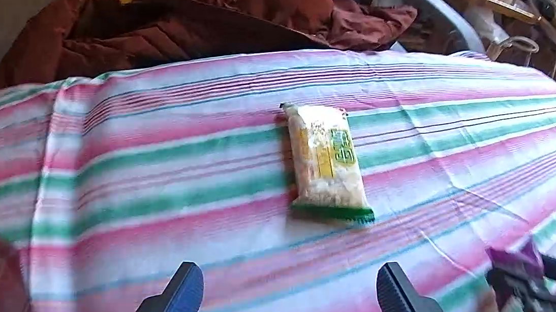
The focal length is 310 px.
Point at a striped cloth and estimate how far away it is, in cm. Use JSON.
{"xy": [195, 143], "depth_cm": 24.0}
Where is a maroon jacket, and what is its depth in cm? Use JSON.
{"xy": [195, 16], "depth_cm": 35.0}
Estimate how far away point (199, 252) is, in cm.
19.3
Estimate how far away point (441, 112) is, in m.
0.316
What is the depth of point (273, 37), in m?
0.360
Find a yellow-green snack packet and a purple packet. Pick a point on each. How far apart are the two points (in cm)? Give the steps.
Yellow-green snack packet: pixel (326, 163), depth ≈ 22.7 cm
Purple packet: pixel (518, 260), depth ≈ 18.7 cm
Gap in the image plane ≈ 16.5 cm
Depth gap = 22.7 - 18.7 = 4.0 cm
Total distance = √(gap in the image plane² + depth gap²) = √(16.5² + 4.0²) = 17.0 cm
